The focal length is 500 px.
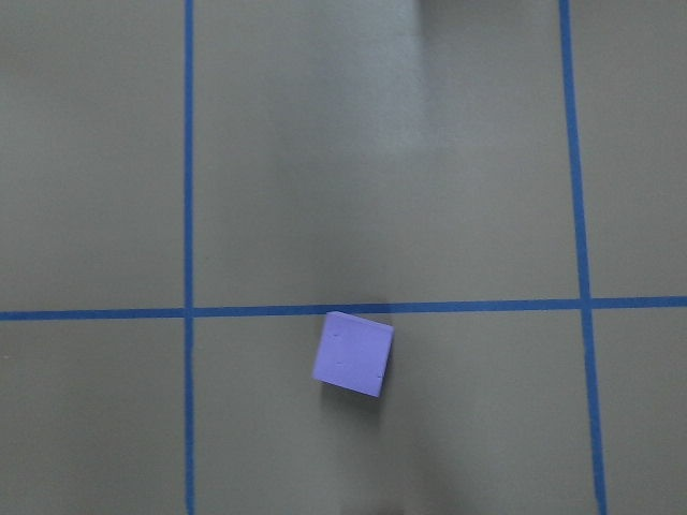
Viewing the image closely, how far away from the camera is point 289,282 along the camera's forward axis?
1.701ft

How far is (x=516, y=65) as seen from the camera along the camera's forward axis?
51.1 centimetres

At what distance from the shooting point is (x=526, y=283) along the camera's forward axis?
491mm

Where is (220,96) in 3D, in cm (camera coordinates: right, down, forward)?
(-13.6, -17.6, 54.6)

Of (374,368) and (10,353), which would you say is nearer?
(374,368)

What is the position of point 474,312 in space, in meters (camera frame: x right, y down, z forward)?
(0.131, 0.057, 0.494)

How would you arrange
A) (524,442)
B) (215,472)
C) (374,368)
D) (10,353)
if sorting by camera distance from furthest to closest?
(10,353) > (215,472) > (524,442) > (374,368)

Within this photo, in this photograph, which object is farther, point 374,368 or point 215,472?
point 215,472

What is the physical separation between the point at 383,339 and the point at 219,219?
0.223 m

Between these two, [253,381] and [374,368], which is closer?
[374,368]

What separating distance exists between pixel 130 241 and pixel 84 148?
0.123m

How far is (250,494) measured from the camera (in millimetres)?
504

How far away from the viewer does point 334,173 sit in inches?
20.62

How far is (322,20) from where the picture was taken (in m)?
0.541

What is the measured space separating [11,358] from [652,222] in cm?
68.8

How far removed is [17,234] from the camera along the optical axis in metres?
0.559

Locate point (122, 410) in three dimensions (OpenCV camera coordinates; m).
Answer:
(-0.235, 0.165, 0.527)

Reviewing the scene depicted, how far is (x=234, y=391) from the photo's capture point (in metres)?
0.515

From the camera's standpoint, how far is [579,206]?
0.492 metres

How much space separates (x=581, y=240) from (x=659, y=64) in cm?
19.6

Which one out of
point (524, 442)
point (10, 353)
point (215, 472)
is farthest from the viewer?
point (10, 353)

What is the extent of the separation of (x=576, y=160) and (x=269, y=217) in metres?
0.319

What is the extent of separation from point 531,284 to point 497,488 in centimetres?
20.0
